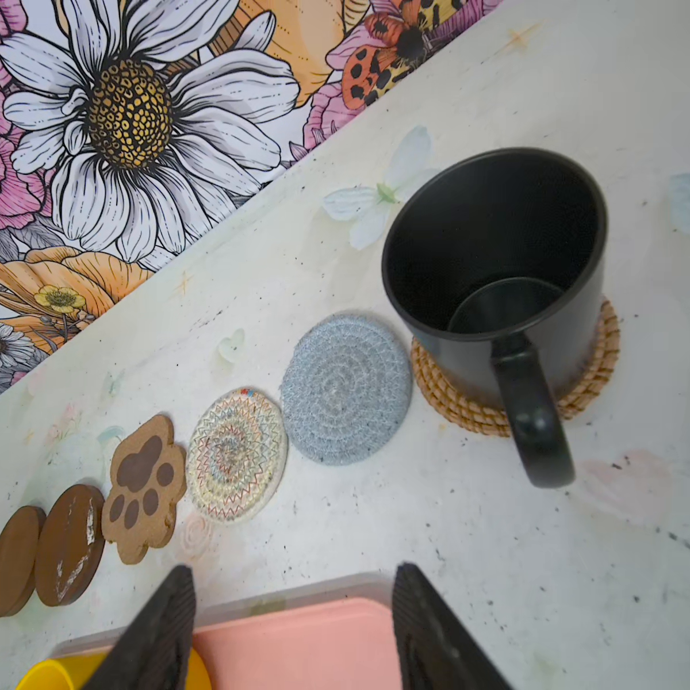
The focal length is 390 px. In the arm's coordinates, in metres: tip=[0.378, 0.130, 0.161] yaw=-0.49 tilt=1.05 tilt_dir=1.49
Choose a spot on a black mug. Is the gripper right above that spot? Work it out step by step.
Black mug: pixel (497, 238)
Going straight down, the gripper lands at: (450, 574)
Offset right in the image ~ 0.064 m
Offset up in the image ~ 0.146 m
Image right, in the arm's axes = (cos(yaw), sin(yaw)) = (cos(-0.49), sin(-0.49)) = (0.882, -0.471)
Image up, in the arm's axes = (-sin(yaw), cos(yaw)) = (0.471, 0.882)
Move = offset right * image right + offset up * image up = 0.064 * (0.882, -0.471) + 0.146 * (0.471, 0.882) = (0.125, 0.099) m
Target = tip + move = (0.378, 0.130) + (0.125, 0.099) = (0.503, 0.229) m
Length of the move = sqrt(0.125**2 + 0.099**2) = 0.159 m
Lined up (within 0.02 m)? 0.159 >= 0.02, so no
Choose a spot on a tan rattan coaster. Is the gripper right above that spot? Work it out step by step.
Tan rattan coaster: pixel (485, 420)
Going straight down, the gripper lands at: (450, 574)
Offset right in the image ~ 0.033 m
Offset up in the image ~ 0.073 m
Image right, in the arm's axes = (cos(yaw), sin(yaw)) = (cos(-0.49), sin(-0.49)) = (0.882, -0.471)
Image up, in the arm's axes = (-sin(yaw), cos(yaw)) = (0.471, 0.882)
Move = offset right * image right + offset up * image up = 0.033 * (0.882, -0.471) + 0.073 * (0.471, 0.882) = (0.063, 0.049) m
Target = tip + move = (0.378, 0.130) + (0.063, 0.049) = (0.441, 0.179) m
Length of the move = sqrt(0.063**2 + 0.049**2) = 0.080 m
Lined up (within 0.02 m)? 0.080 >= 0.02, so no
